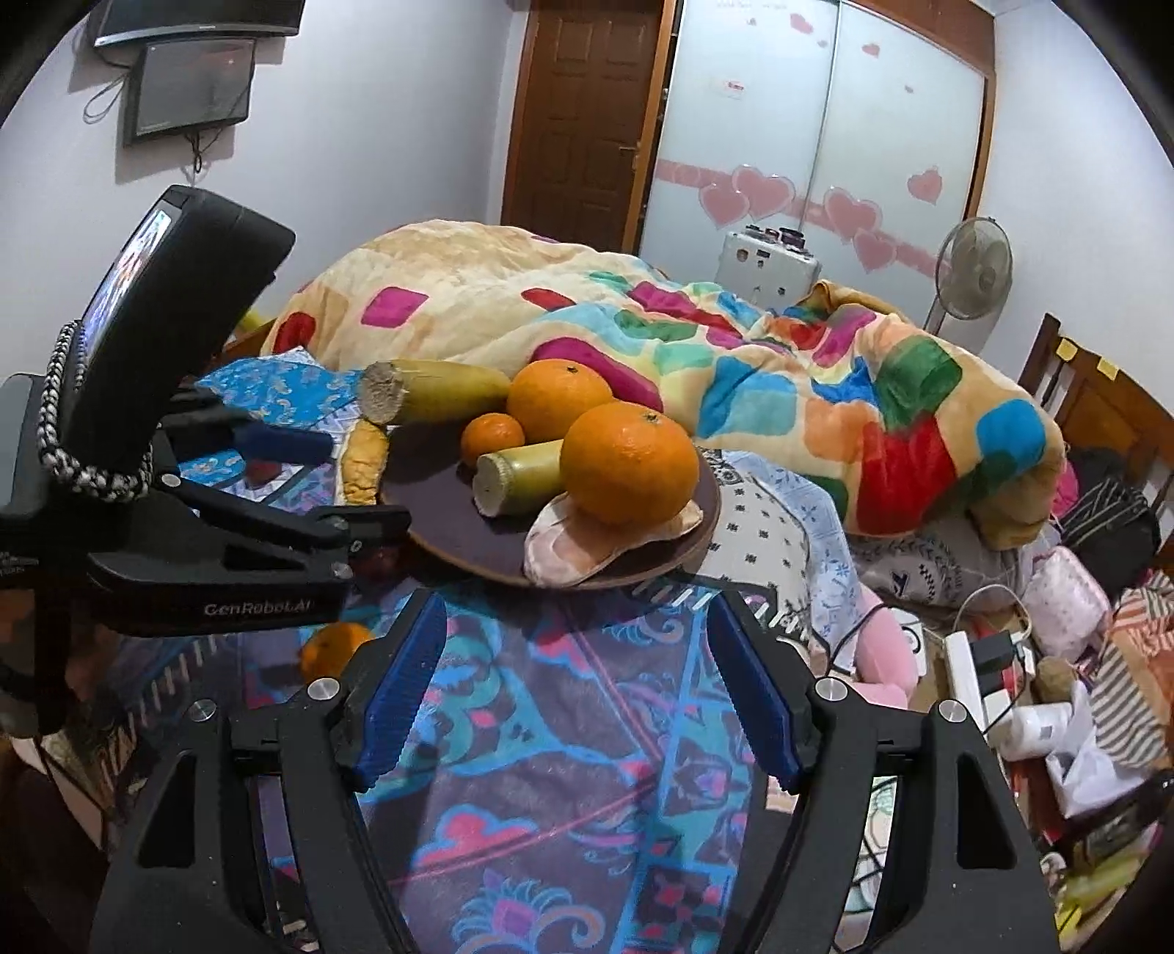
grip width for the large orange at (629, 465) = 0.060 m
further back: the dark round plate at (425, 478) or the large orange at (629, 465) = the dark round plate
